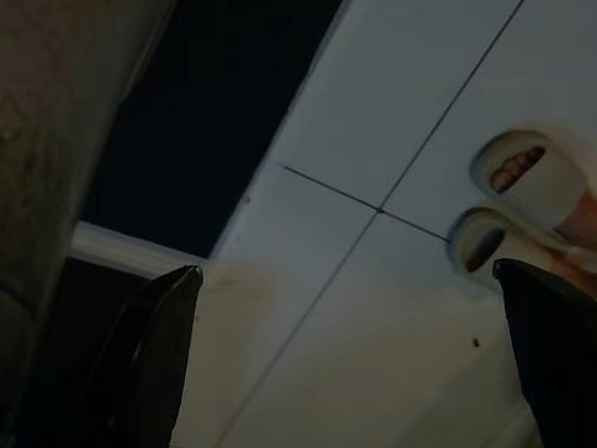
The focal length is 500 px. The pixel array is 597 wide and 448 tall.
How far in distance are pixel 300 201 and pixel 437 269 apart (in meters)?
0.25

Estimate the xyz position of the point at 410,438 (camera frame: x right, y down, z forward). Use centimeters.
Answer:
(20.8, 39.9, 93.4)

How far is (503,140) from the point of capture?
648mm

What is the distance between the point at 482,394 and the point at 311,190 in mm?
538

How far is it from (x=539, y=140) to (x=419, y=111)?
165 millimetres

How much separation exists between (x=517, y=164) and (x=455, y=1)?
221 mm

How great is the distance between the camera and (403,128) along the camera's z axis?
63.4 centimetres

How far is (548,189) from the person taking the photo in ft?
2.14

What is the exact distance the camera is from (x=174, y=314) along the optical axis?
97mm

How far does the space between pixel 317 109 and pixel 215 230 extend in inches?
7.87

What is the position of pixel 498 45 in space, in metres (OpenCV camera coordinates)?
(0.244, -0.218, 0.597)

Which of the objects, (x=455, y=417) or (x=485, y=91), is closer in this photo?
(x=485, y=91)

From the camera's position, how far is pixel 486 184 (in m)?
0.66

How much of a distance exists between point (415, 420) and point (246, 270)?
17.98 inches

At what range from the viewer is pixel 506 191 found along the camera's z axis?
2.140ft

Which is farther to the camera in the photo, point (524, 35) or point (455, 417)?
point (455, 417)

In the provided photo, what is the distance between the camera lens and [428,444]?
0.95 metres

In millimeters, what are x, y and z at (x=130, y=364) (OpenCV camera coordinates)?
(-25, 21, 76)

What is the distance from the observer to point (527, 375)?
92 millimetres

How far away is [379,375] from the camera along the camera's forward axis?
2.817 feet
